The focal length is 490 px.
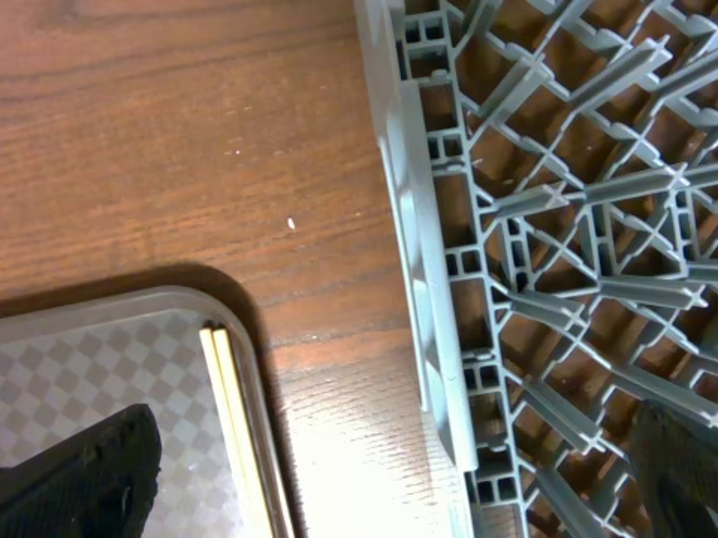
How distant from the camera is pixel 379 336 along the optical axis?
0.295m

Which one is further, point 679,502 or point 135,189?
point 135,189

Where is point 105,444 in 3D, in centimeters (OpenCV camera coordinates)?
(-4.1, 2.9, 8.1)

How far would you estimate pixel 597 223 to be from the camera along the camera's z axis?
10.89 inches

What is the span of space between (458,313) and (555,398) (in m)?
0.070

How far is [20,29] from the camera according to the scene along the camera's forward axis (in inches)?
11.59

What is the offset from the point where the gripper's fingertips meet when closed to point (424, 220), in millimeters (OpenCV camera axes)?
(21, -54, 96)

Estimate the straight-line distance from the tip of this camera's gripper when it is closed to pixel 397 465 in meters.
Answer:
0.221

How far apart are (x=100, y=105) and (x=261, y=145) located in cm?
9.8

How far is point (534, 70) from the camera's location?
19.6 cm

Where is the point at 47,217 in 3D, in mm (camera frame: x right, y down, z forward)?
(-187, -31, 298)

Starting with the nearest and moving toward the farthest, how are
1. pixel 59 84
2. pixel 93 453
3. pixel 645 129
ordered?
pixel 93 453 → pixel 645 129 → pixel 59 84

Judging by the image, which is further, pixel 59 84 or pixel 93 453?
pixel 59 84

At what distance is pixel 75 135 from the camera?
0.971ft

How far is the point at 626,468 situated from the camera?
27.4 cm

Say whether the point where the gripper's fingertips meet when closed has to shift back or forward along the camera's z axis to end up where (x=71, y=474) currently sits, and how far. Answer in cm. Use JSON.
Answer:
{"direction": "back", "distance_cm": 2.2}

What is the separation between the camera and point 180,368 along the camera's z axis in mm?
297

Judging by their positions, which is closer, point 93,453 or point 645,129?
point 93,453

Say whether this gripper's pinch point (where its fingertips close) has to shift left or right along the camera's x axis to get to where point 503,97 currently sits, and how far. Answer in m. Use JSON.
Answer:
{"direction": "right", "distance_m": 0.066}

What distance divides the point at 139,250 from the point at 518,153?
0.764 feet

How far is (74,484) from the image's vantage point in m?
0.074

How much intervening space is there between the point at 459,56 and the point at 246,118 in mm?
131

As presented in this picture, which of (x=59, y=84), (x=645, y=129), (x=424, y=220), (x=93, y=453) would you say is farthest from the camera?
(x=59, y=84)

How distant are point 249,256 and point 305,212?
0.141 ft

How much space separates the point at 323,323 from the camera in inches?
11.63

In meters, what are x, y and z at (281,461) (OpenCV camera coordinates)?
(-0.047, 0.118, 0.299)

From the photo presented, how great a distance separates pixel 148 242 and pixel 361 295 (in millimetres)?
131
